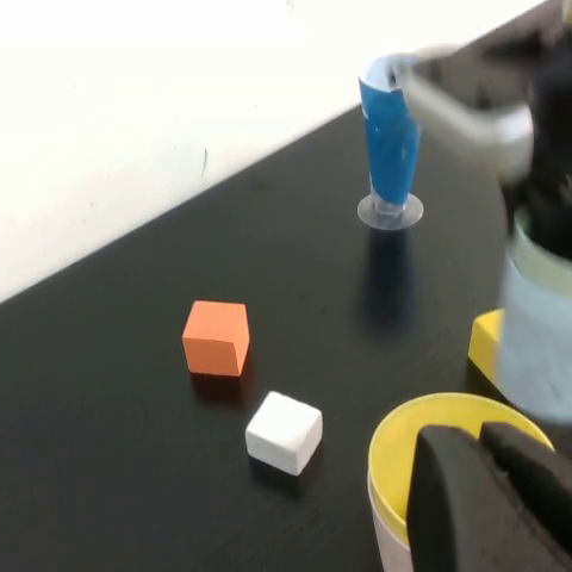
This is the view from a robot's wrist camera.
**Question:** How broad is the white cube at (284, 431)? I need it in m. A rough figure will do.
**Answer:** Something like 0.04 meters.

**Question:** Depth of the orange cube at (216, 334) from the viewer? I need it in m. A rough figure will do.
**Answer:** Roughly 0.48 meters from the viewpoint.

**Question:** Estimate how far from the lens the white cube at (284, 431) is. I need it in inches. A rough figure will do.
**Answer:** 17 inches, roughly.

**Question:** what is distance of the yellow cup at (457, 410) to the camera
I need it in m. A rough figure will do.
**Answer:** 0.32 meters, roughly.

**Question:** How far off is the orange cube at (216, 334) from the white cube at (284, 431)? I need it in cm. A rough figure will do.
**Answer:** Estimated: 9 centimeters.

